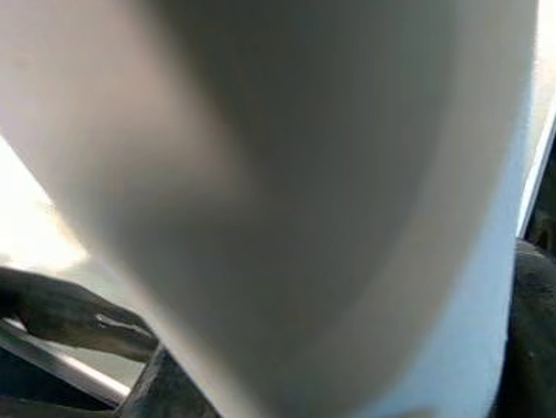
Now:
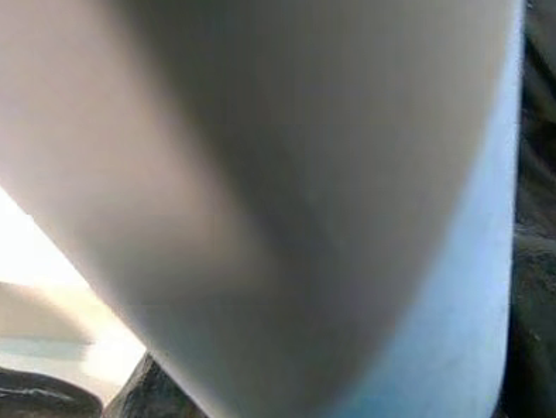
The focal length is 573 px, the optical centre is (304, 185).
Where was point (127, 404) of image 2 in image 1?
on the gripper
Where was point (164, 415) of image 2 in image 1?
on the gripper
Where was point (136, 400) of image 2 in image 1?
on the gripper
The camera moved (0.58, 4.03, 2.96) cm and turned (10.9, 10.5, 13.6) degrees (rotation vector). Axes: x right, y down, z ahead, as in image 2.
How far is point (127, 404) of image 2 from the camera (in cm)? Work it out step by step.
In image 1: it moves with the camera, so can't triangulate
Depth by eye ≈ 6.5 cm
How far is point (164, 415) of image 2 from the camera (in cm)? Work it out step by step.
In image 1: it moves with the camera, so can't triangulate
Depth by eye ≈ 6.2 cm
